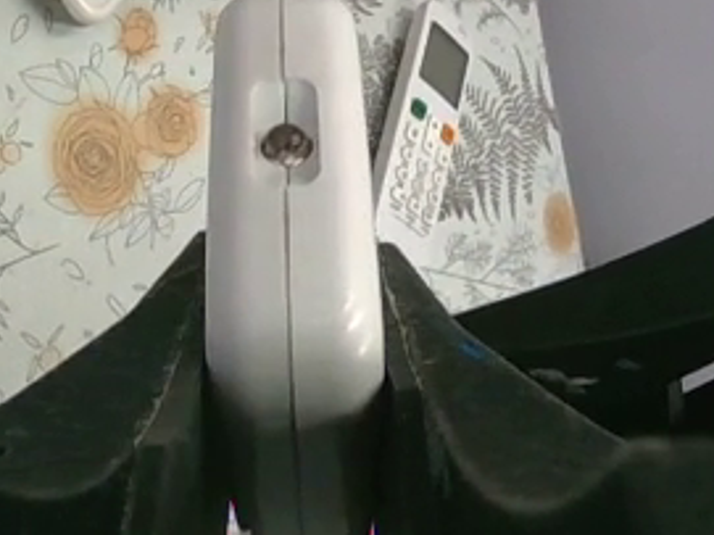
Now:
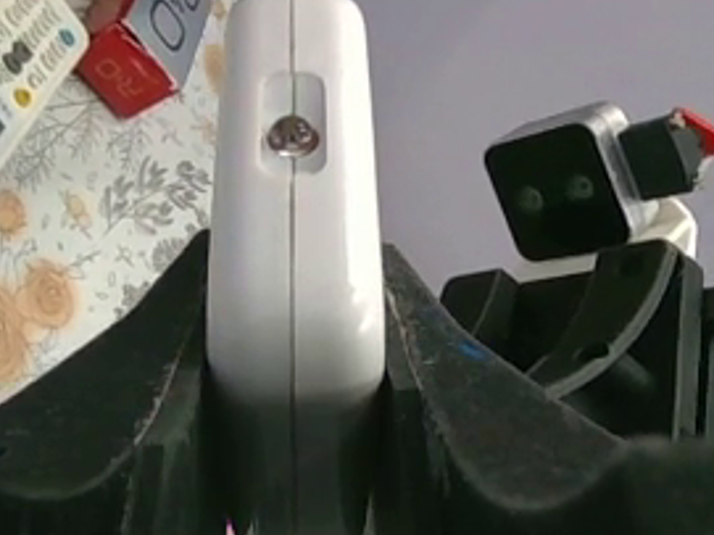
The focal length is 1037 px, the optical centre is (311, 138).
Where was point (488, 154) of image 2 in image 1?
moved
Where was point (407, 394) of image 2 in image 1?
on the gripper
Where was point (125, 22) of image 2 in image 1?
out of view
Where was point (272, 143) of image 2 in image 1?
moved
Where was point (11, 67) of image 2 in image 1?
out of view
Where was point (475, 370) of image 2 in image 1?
on the gripper
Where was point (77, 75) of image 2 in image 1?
out of view
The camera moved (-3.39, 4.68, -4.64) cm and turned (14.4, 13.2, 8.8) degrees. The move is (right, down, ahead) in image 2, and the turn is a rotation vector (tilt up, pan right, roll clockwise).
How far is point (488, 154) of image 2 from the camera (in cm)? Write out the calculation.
In image 1: it moved, so can't triangulate
Depth ≈ 33.1 cm
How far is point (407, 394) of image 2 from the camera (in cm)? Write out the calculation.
In image 1: it moves with the camera, so can't triangulate
Depth ≈ 8.9 cm
